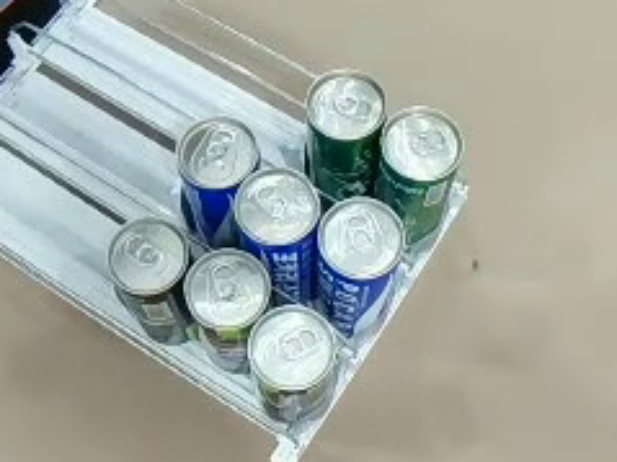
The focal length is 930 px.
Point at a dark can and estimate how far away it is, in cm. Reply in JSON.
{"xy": [280, 207], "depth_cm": 55.3}
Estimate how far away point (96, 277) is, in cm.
68.1
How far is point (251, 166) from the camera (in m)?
0.564
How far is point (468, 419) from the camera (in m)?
0.650
